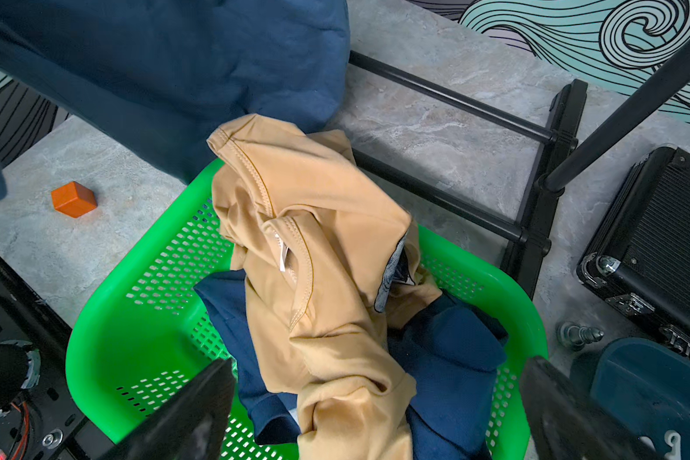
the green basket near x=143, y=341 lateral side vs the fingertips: Left
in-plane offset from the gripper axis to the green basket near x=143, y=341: 23.5 cm left; 16.1 cm down
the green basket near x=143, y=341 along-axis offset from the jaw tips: 14.7 cm
